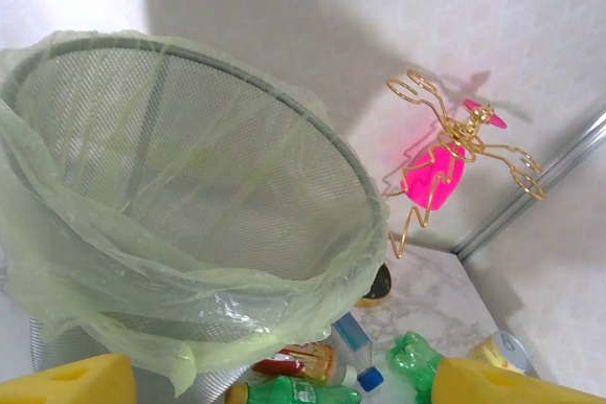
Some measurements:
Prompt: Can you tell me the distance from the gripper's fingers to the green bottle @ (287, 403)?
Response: 36.4 cm

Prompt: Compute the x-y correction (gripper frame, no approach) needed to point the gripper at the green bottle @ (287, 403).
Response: right by 0.2 cm and down by 28.3 cm

